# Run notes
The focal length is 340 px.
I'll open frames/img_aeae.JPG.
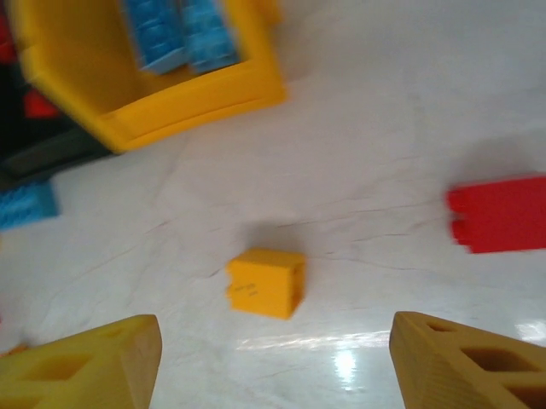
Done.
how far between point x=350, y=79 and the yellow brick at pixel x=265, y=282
12.7 cm.
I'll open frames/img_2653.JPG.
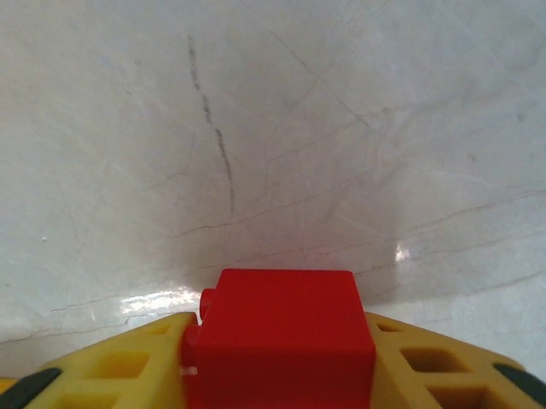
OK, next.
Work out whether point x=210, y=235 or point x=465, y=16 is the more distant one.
Point x=210, y=235.
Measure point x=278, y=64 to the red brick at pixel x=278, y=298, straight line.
5.8 cm.
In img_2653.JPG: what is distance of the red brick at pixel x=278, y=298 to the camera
8.5 cm.
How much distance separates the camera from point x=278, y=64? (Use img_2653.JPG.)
8.0 cm.
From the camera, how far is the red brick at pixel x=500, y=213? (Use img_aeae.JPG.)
15.1 cm.
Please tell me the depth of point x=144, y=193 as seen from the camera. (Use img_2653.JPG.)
9.4 cm.
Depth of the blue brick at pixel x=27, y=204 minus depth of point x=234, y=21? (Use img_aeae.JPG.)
13.3 cm.
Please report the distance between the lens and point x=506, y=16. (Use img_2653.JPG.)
7.4 cm.
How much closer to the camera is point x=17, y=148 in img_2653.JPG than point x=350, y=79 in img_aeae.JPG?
10.1 cm.
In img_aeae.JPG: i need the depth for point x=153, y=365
8.9 cm.
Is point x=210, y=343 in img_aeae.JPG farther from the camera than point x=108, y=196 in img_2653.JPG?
Yes.
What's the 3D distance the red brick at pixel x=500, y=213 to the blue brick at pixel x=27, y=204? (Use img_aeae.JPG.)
33.6 cm.
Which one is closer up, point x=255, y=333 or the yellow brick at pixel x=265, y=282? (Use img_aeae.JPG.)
The yellow brick at pixel x=265, y=282.
